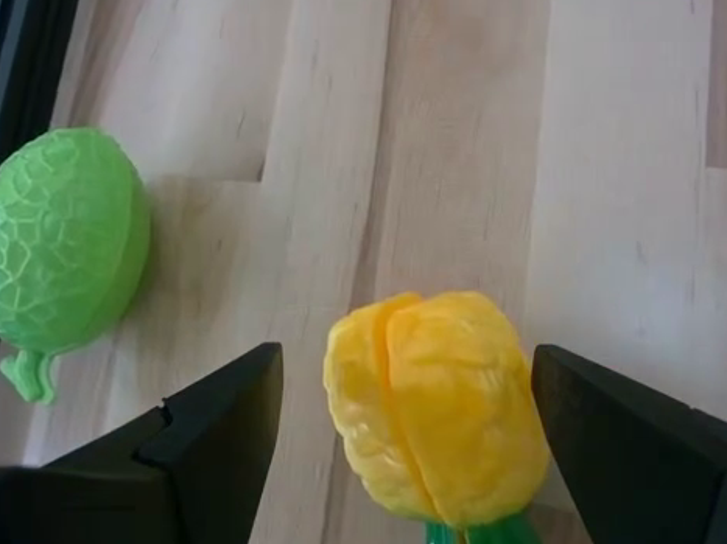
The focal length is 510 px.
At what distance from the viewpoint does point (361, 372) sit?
11.5cm

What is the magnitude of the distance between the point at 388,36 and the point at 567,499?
0.497 ft

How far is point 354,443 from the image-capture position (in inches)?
4.57

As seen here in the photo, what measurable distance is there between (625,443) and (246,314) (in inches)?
4.69

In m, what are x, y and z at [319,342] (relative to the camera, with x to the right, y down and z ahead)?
(-0.014, 0.022, 0.157)

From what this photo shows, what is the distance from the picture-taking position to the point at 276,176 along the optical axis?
0.559 feet

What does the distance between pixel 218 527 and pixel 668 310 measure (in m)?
0.123

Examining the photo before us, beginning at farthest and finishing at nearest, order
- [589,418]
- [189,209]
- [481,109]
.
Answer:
1. [189,209]
2. [481,109]
3. [589,418]

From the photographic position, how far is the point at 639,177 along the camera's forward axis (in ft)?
0.465

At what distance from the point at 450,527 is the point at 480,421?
28mm

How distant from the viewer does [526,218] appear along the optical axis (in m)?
0.148

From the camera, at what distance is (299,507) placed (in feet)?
0.493

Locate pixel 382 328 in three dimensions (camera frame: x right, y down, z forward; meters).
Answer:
(0.004, 0.013, 0.118)

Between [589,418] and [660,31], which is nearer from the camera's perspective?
[589,418]

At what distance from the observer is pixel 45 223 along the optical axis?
0.135m

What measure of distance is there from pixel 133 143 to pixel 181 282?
58 mm

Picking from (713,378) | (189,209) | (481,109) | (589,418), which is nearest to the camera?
(589,418)

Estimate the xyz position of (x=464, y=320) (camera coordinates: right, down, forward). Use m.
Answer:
(0.023, 0.011, 0.116)

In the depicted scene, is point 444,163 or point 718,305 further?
point 444,163

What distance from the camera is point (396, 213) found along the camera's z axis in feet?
0.518

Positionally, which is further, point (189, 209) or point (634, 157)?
point (189, 209)

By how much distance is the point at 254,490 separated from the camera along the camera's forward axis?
0.285ft

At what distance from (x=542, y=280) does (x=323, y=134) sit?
0.277ft
